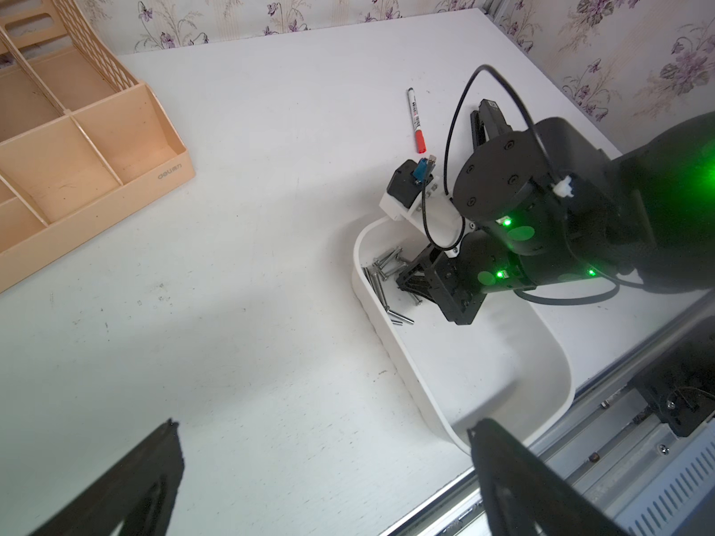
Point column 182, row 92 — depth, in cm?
About 44.4 centimetres.
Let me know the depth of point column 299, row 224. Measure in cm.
That's 39.5 centimetres.
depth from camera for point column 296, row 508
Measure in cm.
27.6 centimetres from the camera.
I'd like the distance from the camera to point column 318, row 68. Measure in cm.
Somewhere near 53.4 centimetres.
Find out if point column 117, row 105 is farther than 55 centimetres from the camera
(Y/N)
N.
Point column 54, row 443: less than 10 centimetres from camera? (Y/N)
N.
